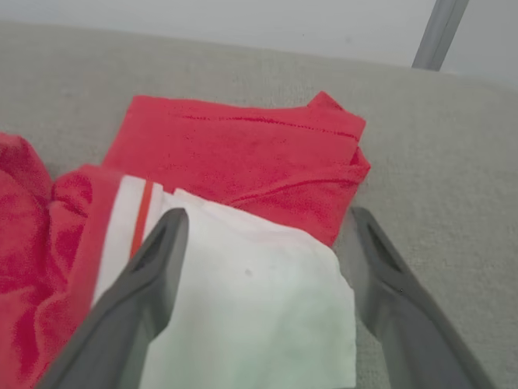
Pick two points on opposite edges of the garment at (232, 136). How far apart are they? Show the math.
True size ≈ 15.6 cm
Edges: (132, 101), (361, 181)
Size in pixels = √((361 − 132)² + (181 − 101)²) = 243 px
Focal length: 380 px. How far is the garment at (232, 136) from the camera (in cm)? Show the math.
Depth = focal length × true size ÷ size in pixels = 380 × 15.6 ÷ 243 = 24.4 cm
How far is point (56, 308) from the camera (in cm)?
11.8
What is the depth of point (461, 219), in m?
0.232
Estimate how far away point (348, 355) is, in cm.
15.9
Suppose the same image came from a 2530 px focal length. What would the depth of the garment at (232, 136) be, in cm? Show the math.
Depth = focal length × true size ÷ size in pixels = 2530 × 15.6 ÷ 243 = 162.4 cm
